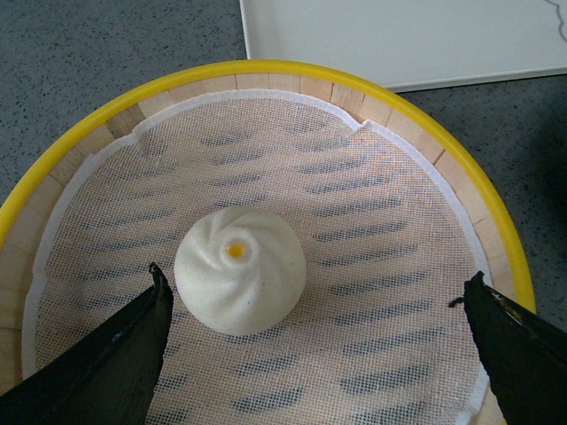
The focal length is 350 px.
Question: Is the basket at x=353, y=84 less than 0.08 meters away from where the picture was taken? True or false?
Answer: false

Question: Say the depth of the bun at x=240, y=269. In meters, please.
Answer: roughly 0.132 meters

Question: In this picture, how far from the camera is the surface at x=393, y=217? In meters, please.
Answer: roughly 0.175 meters

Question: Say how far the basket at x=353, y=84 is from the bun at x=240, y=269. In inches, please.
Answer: roughly 4.2 inches

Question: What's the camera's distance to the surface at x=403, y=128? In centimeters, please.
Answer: roughly 17.1 centimeters

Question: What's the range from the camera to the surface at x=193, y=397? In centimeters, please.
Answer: roughly 14.4 centimeters

